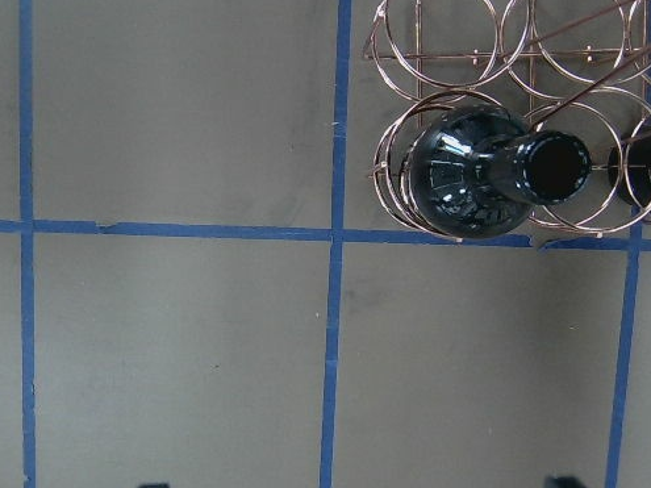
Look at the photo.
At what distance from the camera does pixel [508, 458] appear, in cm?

49.9

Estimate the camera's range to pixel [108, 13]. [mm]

464

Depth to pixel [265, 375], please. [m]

0.489

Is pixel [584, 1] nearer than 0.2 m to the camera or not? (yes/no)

no

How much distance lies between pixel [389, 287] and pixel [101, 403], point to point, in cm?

25.2

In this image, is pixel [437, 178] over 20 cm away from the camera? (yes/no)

yes

